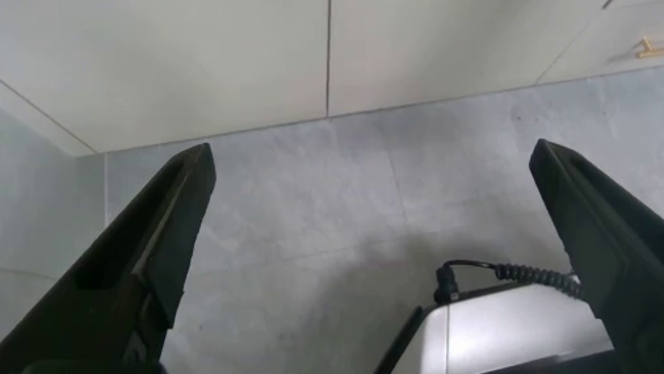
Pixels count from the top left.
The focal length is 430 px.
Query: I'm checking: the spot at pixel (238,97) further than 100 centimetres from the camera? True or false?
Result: false
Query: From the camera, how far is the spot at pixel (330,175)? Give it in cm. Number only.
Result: 85.1
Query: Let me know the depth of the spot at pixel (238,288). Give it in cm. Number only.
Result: 78.1
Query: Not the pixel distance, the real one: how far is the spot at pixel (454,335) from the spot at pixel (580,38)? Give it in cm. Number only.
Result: 52.2
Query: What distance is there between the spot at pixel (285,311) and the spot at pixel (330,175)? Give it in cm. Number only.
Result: 26.9
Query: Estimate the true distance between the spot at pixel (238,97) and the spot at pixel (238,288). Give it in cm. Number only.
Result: 34.3
